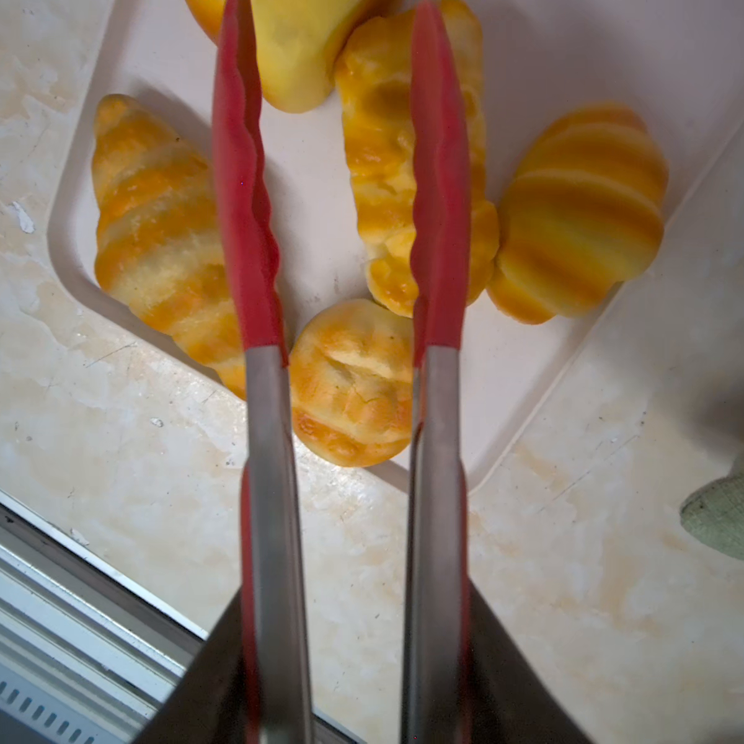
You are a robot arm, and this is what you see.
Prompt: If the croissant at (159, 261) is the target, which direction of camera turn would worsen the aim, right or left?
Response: right

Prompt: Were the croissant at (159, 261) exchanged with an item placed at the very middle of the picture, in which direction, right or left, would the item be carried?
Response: left

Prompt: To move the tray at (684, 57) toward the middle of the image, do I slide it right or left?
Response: left

